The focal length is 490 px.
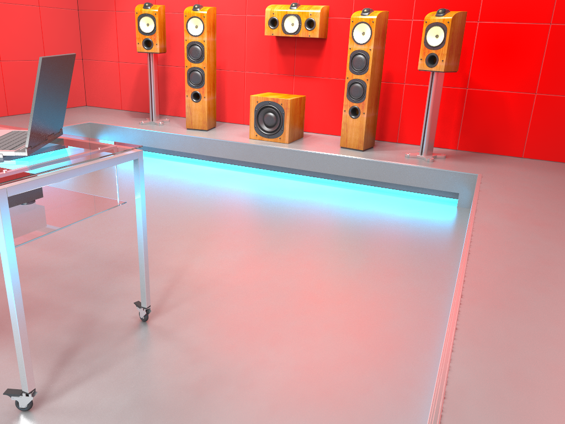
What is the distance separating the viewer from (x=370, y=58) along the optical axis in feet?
11.9

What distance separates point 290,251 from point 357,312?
25.7 inches

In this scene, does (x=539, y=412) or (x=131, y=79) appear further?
(x=131, y=79)

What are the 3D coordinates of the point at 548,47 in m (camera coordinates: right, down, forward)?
(1.97, -1.22, 3.63)

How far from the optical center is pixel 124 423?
1393 mm

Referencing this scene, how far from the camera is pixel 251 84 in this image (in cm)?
465

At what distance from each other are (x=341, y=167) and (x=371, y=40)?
0.95 metres

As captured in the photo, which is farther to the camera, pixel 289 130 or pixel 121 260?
pixel 289 130

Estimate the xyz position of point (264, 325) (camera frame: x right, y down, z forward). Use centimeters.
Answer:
(-7, 44, 190)

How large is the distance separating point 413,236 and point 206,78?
2361 millimetres

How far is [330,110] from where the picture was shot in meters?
4.42

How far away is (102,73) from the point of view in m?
5.30

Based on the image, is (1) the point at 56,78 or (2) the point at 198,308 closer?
(1) the point at 56,78

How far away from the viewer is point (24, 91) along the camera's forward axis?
476cm

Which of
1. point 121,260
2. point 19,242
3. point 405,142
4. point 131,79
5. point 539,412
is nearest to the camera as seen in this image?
point 539,412

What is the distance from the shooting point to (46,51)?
4920 mm

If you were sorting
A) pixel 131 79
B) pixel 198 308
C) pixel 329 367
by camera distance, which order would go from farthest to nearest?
1. pixel 131 79
2. pixel 198 308
3. pixel 329 367

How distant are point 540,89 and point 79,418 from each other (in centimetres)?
377

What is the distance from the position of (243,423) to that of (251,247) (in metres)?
1.27

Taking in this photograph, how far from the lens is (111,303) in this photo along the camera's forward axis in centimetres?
201

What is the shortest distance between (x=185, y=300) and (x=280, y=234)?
88 centimetres

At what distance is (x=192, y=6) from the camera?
4215 mm

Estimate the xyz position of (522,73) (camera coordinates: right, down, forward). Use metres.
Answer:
(1.84, -1.06, 3.74)
